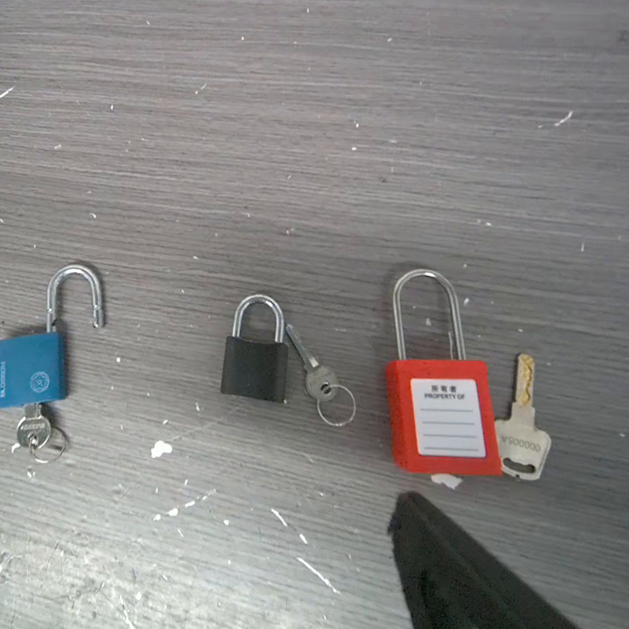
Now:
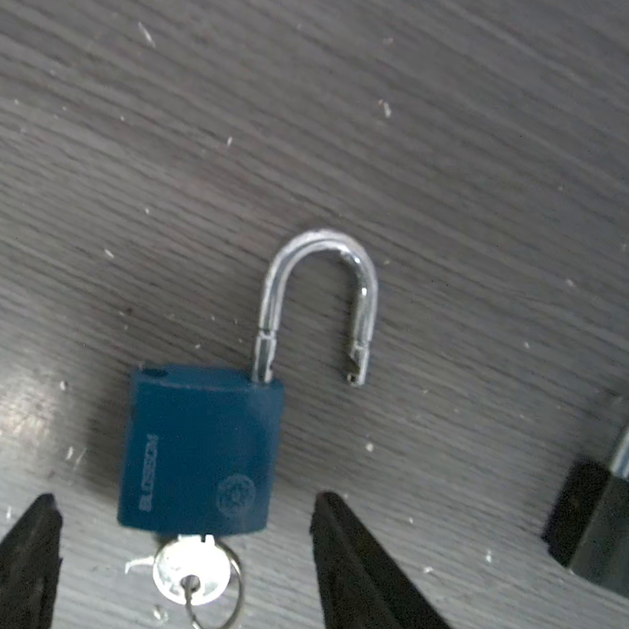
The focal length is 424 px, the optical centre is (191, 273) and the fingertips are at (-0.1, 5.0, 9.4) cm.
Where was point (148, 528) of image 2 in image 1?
[5, 405]
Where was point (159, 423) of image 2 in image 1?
[4, 355]
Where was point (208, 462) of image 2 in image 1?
[25, 368]
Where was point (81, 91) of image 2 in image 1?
out of view
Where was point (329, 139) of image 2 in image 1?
[72, 233]
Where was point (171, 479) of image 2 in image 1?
[11, 379]
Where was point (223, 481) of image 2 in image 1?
[33, 375]
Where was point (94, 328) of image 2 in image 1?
out of view
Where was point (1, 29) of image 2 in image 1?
out of view
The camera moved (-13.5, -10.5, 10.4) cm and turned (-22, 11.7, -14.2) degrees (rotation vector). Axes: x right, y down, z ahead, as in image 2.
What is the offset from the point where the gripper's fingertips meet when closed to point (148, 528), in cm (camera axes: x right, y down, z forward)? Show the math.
In image 1: (5, 405)
Lens distortion: small
Corrected for the turn = (5, 405) rotated by (22, -11.7, 14.2) degrees = (-113, 179)
Shift in y = 179 - 528 = -349 px
Pixels from centre = 179 - 273 = -94 px
Depth = (focal length * move down - pixels from centre * move ahead) / shift = (424 * (-10.5) - (-94) * 10.4) / (-349) = (-4452 - (-977.6)) / (-349) = -3474.4 / (-349) = 10.0 cm
Right of the camera: about -1.0 cm
Down from the camera: about 5.6 cm
From the fingertips = (right, down, depth) - fingertips = (-1.0, 5.6, 10.0) - (-0.1, 5.0, 9.4) = (-0.9, 0.6, 0.6) cm
Would closing now pinch that exact spot? yes
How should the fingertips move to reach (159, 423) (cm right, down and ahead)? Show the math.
In image 1: (4, 355)
Lens distortion: small
Corrected for the turn = (4, 355) rotated by (22, -11.7, 14.2) degrees = (-113, 123)
Shift in y = 123 - 423 = -300 px
Pixels from centre = 123 - 273 = -150 px
Depth = (focal length * move down - pixels from centre * move ahead) / shift = (424 * (-10.5) - (-150) * 10.4) / (-300) = (-4452 - (-1560)) / (-300) = -2892 / (-300) = 9.6 cm
Right of the camera: about -0.7 cm
Down from the camera: about 3.2 cm
From the fingertips = (right, down, depth) - fingertips = (-0.7, 3.2, 9.6) - (-0.1, 5.0, 9.4) = (-0.6, -1.8, 0.2) cm
Would closing now pinch that exact spot? maybe
